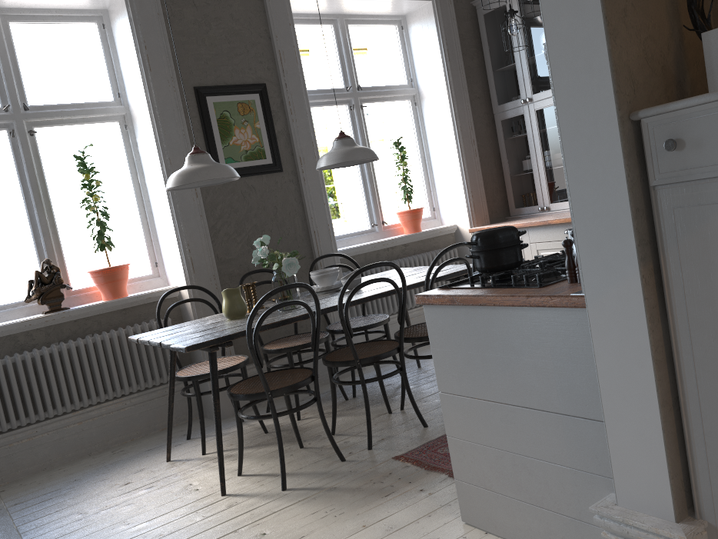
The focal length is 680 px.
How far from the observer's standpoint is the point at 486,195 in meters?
5.92

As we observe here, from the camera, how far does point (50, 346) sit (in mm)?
4152

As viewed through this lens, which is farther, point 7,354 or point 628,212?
point 7,354

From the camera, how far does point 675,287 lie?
1557 millimetres

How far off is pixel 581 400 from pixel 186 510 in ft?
6.55

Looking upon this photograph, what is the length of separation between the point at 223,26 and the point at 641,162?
3.71 meters

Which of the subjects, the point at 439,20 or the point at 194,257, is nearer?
the point at 194,257

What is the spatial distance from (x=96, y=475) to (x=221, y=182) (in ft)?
5.80

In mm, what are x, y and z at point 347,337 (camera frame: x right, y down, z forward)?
(-54, 334, 3366)

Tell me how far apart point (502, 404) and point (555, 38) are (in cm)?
111

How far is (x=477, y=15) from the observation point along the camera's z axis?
19.1 feet

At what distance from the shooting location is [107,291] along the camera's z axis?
438 centimetres

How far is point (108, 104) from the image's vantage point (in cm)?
461

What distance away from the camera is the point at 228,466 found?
11.7 feet

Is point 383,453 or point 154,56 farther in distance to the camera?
point 154,56

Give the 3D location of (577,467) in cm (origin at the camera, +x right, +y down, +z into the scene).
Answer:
(63, 57, 193)

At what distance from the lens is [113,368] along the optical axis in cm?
429

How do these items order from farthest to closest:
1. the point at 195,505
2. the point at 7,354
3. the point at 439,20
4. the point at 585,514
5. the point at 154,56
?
1. the point at 439,20
2. the point at 154,56
3. the point at 7,354
4. the point at 195,505
5. the point at 585,514

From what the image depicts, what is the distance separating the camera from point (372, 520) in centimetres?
262

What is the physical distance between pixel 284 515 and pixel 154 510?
72cm

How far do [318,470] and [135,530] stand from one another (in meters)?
0.83

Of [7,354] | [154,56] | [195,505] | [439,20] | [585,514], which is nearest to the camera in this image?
[585,514]

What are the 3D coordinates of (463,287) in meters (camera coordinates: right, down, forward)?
(0.36, 0.06, 2.31)
